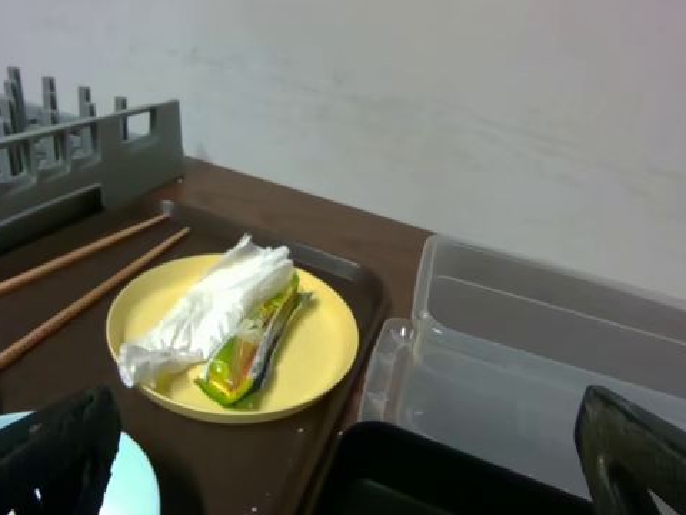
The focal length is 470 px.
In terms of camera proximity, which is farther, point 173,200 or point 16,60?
point 16,60

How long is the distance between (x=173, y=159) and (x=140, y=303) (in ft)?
0.922

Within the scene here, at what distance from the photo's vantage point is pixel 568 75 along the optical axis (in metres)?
0.496

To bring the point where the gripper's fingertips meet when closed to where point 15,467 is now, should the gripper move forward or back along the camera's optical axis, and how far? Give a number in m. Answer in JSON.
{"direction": "back", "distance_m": 0.027}

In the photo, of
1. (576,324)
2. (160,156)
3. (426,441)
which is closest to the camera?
(426,441)

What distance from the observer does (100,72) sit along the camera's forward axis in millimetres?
668

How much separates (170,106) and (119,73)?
0.170 meters

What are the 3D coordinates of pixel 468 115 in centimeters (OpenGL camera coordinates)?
(14.7, 16.7, -54.3)

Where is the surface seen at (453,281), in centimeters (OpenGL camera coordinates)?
(8.8, -1.9, -36.8)

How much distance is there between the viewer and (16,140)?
376 mm

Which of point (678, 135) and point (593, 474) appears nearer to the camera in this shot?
point (593, 474)

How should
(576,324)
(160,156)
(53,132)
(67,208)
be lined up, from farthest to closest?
(160,156)
(67,208)
(53,132)
(576,324)

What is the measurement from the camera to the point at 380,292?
43.9 centimetres

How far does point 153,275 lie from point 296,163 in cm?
29.8

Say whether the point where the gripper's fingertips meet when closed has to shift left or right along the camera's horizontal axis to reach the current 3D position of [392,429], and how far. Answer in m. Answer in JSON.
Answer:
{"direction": "right", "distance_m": 0.029}

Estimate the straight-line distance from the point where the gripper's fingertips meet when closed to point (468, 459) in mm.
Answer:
198

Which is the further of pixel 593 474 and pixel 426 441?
pixel 426 441

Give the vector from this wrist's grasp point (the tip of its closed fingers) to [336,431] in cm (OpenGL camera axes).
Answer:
(-0.4, -8.0, -21.2)

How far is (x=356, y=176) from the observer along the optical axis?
2.017ft

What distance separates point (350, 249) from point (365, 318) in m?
0.132

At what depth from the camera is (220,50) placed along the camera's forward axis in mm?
603

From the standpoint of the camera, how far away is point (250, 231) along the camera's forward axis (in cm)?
49.6

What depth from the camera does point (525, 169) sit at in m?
0.548

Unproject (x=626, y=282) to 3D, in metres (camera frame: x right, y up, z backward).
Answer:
(0.346, -0.030, -0.563)

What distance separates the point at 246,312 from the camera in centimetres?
35.9

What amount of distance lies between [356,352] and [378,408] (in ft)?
0.143

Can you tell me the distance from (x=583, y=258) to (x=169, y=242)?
18.89 inches
